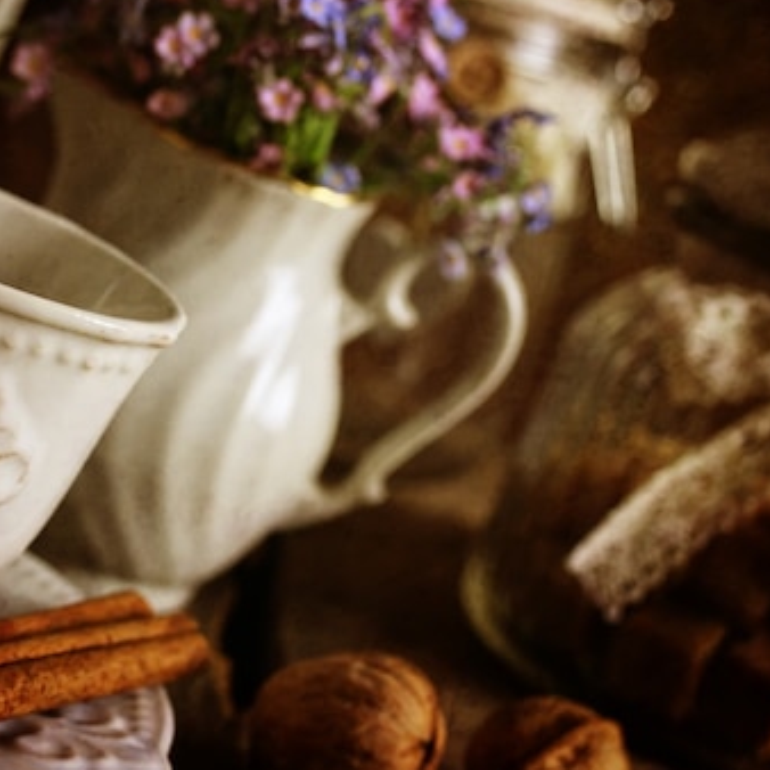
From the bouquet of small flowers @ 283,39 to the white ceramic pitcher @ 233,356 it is 73 millimeters.
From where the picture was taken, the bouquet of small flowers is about 541 millimeters away.
